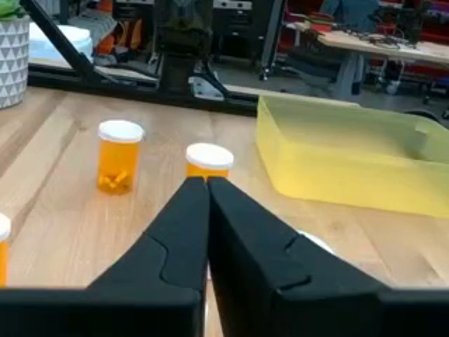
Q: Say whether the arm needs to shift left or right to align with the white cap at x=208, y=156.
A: right
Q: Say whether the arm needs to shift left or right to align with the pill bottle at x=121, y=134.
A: left
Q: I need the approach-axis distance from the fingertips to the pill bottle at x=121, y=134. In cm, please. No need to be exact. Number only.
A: 32
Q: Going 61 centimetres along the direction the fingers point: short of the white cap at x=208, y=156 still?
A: no
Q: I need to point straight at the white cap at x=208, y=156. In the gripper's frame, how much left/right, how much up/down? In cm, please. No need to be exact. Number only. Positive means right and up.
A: (4, -13)
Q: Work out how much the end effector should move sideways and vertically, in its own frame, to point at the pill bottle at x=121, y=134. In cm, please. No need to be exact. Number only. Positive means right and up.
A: (-5, -12)
